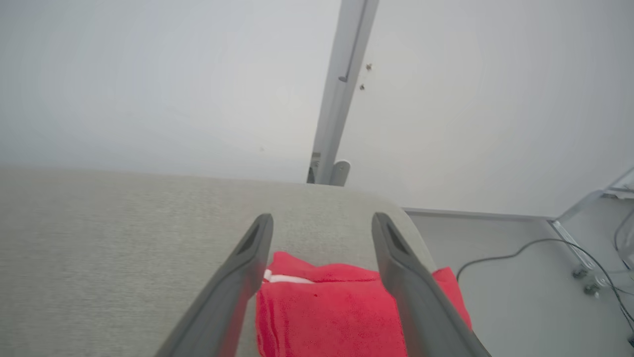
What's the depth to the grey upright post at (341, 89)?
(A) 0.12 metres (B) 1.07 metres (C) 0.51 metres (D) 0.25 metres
C

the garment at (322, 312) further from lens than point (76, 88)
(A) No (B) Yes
A

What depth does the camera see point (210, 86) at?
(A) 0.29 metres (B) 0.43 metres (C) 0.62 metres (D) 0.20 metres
B

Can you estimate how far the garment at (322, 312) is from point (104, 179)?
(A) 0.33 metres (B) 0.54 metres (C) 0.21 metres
A

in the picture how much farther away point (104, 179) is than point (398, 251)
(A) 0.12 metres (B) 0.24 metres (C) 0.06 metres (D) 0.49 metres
B

